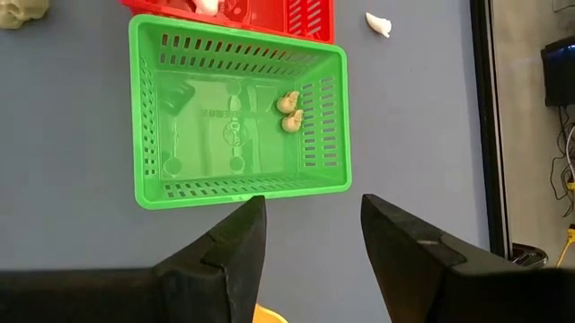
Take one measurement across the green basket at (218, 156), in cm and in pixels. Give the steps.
Real span ≈ 15.2 cm
Opposite edges: (132, 112), (347, 104)
Apparent span = √((347 - 132)² + (112 - 104)²) = 215 px
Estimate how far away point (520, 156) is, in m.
2.054
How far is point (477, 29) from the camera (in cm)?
39.8
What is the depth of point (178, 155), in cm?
22.5
